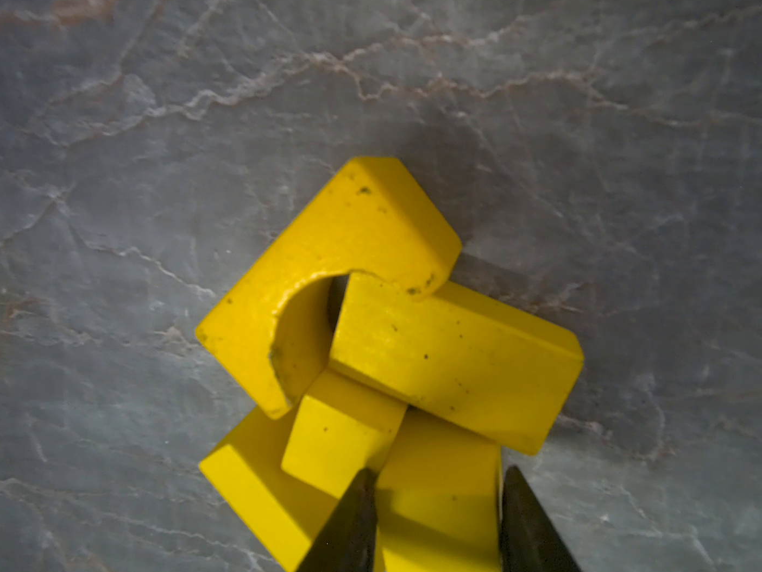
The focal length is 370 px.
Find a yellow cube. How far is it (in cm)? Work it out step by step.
Location: (346, 424)
Endpoints: (296, 417), (386, 457)
Size in pixels = √((386 − 296)² + (457 − 417)²) = 98 px
Actual size ≈ 2.4 cm
Depth = focal length × actual size ÷ size in pixels = 370 × 2.4 ÷ 98 = 9.1 cm
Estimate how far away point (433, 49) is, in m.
0.087
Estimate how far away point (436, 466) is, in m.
0.090
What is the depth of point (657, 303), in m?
0.094
